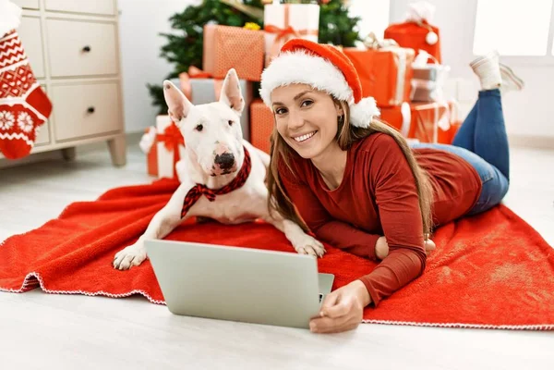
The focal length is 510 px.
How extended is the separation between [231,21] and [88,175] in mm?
1051

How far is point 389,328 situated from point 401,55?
1593 mm

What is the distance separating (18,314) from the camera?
1.16m

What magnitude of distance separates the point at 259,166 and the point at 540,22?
97.9 inches

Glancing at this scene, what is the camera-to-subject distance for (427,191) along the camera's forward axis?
133cm

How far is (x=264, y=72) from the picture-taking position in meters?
1.26

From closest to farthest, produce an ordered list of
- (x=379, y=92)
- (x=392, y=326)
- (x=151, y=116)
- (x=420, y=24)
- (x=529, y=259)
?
(x=392, y=326), (x=529, y=259), (x=379, y=92), (x=420, y=24), (x=151, y=116)

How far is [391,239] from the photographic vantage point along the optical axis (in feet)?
3.94

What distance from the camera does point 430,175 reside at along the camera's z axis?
1.54 metres

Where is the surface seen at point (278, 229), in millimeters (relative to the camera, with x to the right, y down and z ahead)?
(4, 142, 1634)

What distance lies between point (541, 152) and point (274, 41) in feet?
5.97

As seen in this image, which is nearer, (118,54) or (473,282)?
(473,282)

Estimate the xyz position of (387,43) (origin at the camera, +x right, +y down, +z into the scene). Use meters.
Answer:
(0.53, -0.68, 2.47)

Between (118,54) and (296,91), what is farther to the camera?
(118,54)

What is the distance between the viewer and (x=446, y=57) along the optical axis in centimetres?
341

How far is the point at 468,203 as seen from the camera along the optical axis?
5.45 feet

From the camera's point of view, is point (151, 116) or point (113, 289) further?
point (151, 116)

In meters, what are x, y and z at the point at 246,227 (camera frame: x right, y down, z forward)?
(-0.10, 0.14, 1.70)

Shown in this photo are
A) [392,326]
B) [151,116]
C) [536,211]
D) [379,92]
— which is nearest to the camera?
[392,326]

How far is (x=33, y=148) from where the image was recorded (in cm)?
229

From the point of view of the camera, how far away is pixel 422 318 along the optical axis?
1100mm

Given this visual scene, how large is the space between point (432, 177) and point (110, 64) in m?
1.83

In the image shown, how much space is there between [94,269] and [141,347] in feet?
1.35
